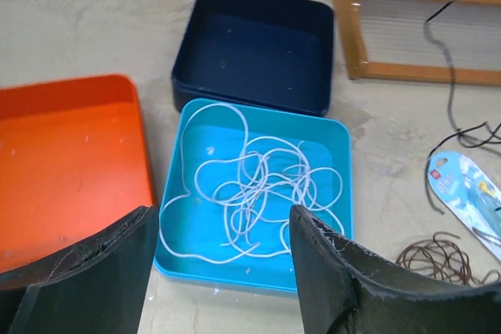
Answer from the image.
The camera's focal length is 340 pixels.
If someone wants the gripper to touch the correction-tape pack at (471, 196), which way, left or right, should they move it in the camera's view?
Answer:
right
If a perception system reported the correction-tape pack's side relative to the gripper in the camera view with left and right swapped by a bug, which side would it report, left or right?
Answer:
left
